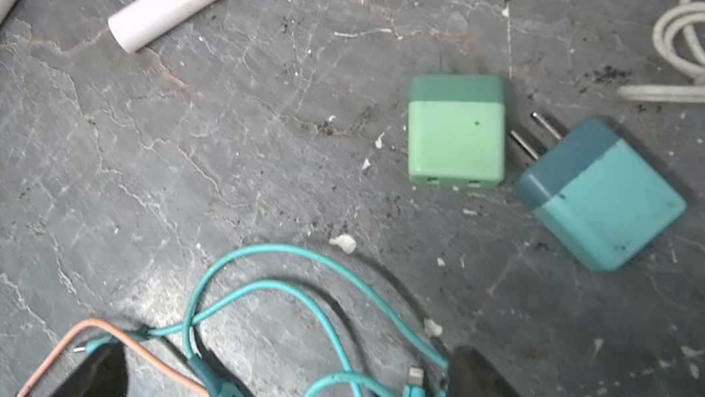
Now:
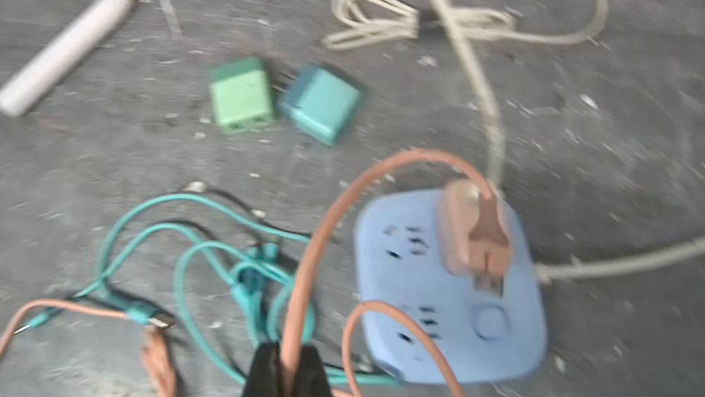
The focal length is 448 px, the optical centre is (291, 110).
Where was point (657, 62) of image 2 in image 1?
out of view
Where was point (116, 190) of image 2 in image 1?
[232, 201]
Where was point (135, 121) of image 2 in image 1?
[278, 108]
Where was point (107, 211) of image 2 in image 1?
[214, 226]
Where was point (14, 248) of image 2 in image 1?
[93, 227]
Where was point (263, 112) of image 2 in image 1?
[491, 177]
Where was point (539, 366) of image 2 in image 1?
out of view
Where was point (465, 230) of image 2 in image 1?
out of view
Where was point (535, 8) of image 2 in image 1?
out of view
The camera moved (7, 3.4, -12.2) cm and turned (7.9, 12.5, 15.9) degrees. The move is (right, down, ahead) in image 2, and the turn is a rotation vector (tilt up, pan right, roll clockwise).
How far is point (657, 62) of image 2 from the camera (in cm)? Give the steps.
Same point in image 1: out of view, so can't triangulate
Depth by eye ≈ 31.9 cm
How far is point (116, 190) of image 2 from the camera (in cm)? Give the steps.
Same point in image 1: (232, 201)
Lens distortion: small
Without the rotation = (232, 201) rotated by (-7.9, -12.5, -15.9) degrees = (164, 302)
Shift in y = 302 - 190 = 112 px
Pixels from centre = 302 - 110 = 192 px
Depth = (focal length · move down - pixels from centre · move ahead) / shift = (448 · 3.4 - 192 · (-12.2)) / 112 = (1523.2 - (-2342.4)) / 112 = 3865.6 / 112 = 34.5 cm
